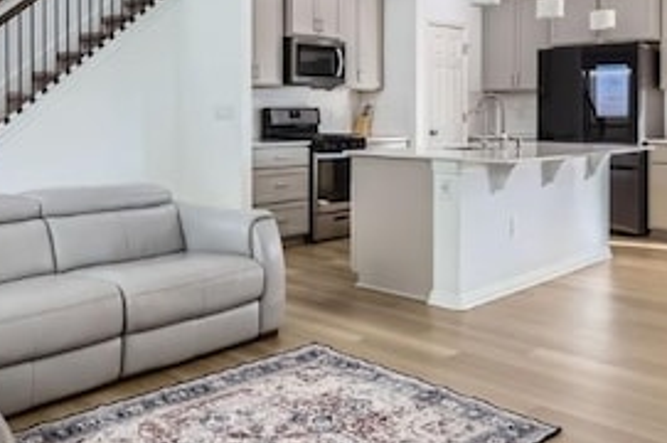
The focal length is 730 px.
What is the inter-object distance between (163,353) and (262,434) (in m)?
0.76

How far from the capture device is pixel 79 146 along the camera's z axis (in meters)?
5.31

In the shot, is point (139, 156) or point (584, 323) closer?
point (584, 323)

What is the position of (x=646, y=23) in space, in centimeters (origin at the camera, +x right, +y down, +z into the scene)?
(294, -196, 751)

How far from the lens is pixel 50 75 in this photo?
536 centimetres

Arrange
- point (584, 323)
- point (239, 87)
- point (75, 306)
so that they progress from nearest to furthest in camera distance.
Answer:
point (75, 306) < point (584, 323) < point (239, 87)

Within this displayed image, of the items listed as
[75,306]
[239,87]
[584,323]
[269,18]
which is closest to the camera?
[75,306]

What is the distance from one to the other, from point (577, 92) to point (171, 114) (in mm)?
4115

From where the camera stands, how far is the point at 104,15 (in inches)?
234

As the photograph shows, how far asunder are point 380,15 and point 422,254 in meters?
3.79

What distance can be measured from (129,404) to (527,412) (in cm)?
161

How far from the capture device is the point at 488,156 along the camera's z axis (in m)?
4.84

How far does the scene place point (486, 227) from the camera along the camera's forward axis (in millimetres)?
5001

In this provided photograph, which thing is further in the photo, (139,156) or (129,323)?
(139,156)

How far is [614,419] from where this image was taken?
3.31 metres

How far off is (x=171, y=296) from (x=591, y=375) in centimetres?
196

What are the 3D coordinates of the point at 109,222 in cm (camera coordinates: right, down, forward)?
(-117, 1, 372)

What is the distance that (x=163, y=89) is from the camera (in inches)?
229

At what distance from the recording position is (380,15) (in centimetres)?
784

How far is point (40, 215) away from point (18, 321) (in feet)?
2.62

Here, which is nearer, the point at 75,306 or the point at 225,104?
the point at 75,306

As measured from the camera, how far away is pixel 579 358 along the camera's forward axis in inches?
159

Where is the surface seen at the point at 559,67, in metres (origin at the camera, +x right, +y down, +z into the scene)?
(2.22, -1.59, 7.78)
